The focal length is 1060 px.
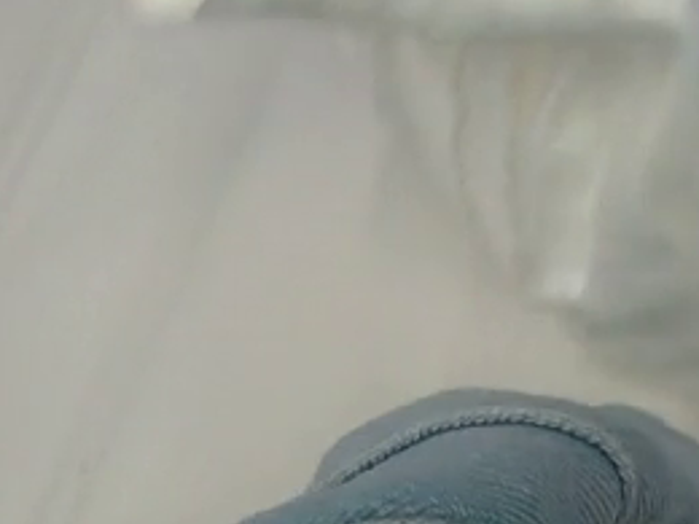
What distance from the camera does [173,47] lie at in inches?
33.67

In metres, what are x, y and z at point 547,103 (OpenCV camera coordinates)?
(0.073, -0.058, 0.390)

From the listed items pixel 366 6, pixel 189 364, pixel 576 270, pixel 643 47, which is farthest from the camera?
pixel 189 364

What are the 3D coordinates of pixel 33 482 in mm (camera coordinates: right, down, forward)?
(-197, 141, 700)

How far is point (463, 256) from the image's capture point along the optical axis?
0.67 m

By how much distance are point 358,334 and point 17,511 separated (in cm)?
24.1

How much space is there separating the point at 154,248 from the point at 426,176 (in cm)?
19.5

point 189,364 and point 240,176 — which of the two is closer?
point 189,364

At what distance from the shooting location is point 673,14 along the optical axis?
301mm

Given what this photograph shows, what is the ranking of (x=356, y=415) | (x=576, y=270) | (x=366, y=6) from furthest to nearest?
(x=356, y=415), (x=576, y=270), (x=366, y=6)

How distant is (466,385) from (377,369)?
0.06 m

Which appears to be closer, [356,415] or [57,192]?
[356,415]

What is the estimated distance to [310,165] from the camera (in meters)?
0.75

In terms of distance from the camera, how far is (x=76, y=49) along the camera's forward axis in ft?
2.93

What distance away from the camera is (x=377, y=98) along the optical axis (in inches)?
29.82

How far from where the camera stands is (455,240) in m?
0.68

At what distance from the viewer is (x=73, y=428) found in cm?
71.0

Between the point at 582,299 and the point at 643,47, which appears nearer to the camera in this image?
the point at 643,47

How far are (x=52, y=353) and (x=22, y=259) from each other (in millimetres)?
86

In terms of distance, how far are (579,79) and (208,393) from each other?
0.39 meters

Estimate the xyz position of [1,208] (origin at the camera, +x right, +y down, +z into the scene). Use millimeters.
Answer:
(-247, -35, 832)

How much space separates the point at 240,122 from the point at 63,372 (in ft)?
0.70

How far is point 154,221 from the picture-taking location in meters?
0.77
